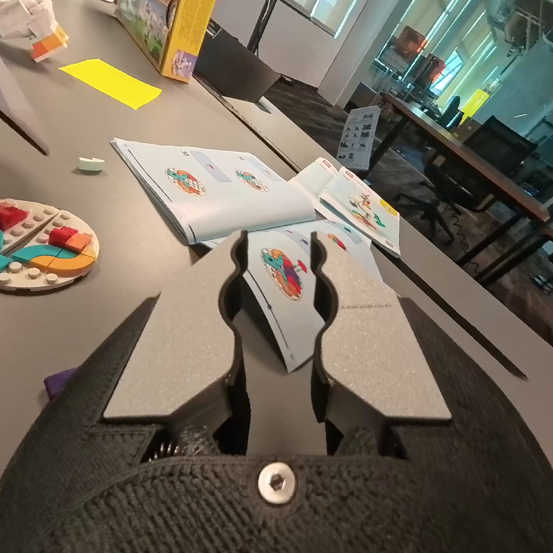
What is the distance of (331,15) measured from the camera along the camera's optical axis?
4192 mm

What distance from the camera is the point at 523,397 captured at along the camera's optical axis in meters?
0.324

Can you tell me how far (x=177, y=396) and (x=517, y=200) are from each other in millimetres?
2289

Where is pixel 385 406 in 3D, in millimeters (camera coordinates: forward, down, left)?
(66, 26, -22)

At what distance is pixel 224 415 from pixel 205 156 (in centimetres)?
31.0

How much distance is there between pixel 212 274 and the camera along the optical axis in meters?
0.106

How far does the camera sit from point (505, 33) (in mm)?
4751

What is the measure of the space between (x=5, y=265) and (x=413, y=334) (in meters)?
0.180

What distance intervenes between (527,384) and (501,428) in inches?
14.82

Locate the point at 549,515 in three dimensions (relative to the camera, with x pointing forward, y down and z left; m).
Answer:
(0.051, 0.037, -0.043)

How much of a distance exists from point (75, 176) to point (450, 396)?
25.5 cm

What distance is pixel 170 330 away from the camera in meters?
0.085

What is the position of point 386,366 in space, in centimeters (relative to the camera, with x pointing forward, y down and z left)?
(7.4, 2.1, -2.5)

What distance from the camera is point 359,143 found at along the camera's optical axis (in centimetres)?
226.3

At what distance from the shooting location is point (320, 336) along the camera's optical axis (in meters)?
0.083

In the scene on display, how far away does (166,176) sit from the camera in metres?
0.268

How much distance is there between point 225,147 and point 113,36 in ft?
0.850

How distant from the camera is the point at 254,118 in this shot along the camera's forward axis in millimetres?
505
